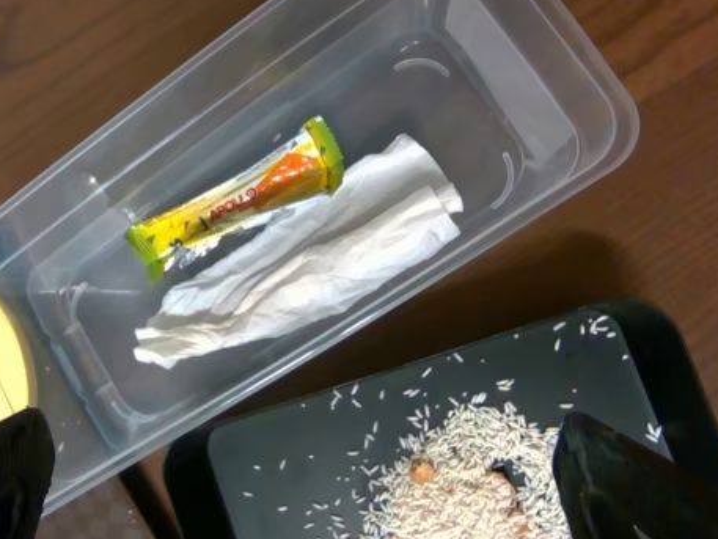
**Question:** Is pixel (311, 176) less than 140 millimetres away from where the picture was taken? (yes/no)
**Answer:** No

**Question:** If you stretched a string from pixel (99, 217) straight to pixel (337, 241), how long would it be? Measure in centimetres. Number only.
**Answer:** 15.5

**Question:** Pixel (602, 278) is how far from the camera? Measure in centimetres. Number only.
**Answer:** 29.5

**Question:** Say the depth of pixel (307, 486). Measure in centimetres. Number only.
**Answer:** 30.5

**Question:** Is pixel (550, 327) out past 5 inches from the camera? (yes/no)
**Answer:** Yes

